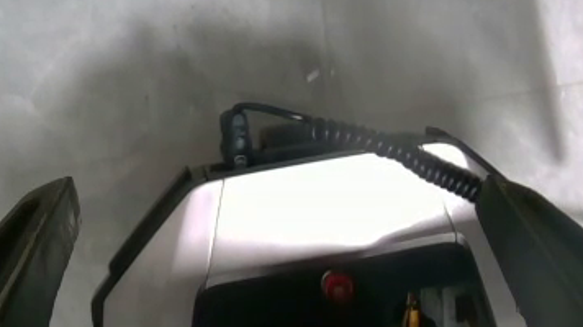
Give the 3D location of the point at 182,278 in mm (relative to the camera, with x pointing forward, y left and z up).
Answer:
(466, 99, -104)

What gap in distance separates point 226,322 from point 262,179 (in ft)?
0.47

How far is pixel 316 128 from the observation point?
0.48 m

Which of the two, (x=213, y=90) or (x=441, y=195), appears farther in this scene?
(x=213, y=90)

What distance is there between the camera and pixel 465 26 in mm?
730

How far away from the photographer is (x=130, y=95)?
65.8cm

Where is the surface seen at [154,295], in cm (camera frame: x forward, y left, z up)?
(46.4, 12.4, -11.9)

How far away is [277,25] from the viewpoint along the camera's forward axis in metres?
0.68

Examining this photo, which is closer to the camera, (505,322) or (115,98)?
(505,322)

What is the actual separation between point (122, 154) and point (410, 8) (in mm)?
407

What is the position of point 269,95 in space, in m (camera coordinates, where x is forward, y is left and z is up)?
(0.695, 0.031, 0.085)

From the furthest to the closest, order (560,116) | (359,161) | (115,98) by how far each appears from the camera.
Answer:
(560,116), (115,98), (359,161)

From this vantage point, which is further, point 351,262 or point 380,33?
point 380,33

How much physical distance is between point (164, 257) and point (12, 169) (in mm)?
311

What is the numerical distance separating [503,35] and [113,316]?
600mm

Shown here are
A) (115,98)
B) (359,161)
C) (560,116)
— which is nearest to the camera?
(359,161)

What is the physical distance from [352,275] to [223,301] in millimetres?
122

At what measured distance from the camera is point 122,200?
0.68 m

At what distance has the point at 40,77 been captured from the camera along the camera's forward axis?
0.63 meters

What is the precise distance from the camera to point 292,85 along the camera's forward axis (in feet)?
2.29

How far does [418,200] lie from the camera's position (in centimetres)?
48.5

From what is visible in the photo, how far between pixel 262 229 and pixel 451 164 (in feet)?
0.57

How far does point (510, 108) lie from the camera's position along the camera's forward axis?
766 millimetres
